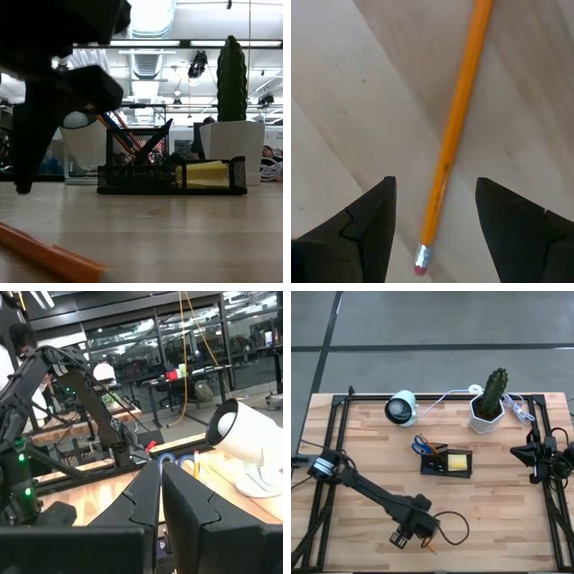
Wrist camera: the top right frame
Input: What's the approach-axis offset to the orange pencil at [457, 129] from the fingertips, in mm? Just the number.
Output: 19
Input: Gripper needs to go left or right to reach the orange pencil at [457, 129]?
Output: right
